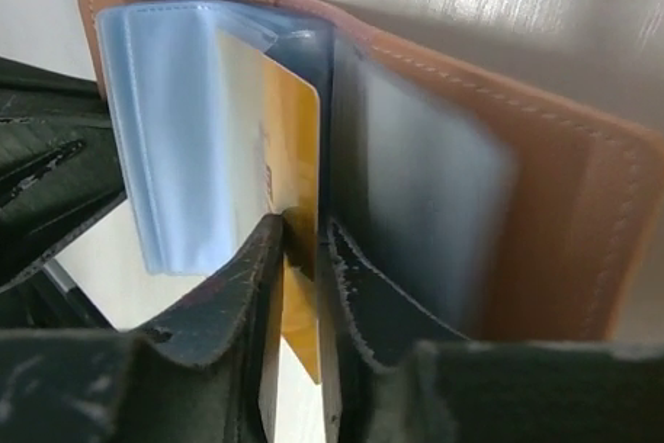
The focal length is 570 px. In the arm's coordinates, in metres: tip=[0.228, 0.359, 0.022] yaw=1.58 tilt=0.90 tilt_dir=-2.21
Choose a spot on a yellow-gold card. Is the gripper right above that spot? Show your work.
Yellow-gold card: pixel (291, 150)
Spot straight below the gripper: (331, 209)
Error right in the picture: about 0.007 m, ignoring height (the point only appears left of the landing spot because of the viewpoint)
Error up in the picture: about 0.026 m
Picture right, in the arm's axes = (cos(yaw), sin(yaw)) = (cos(1.58), sin(1.58)) = (-0.009, 1.000)
Picture up, in the arm's axes = (-sin(yaw), cos(yaw)) = (-1.000, -0.009)
Move = error right * picture right + error up * picture up = 0.007 * (-0.009, 1.000) + 0.026 * (-1.000, -0.009) = (-0.026, 0.007) m
Goal = tip + move = (0.228, 0.359) + (-0.026, 0.007) = (0.202, 0.366) m
Distance to move = sqrt((-0.026)^2 + 0.007^2) = 0.027 m
Lined up (within 0.02 m)? 0.027 >= 0.02, so no
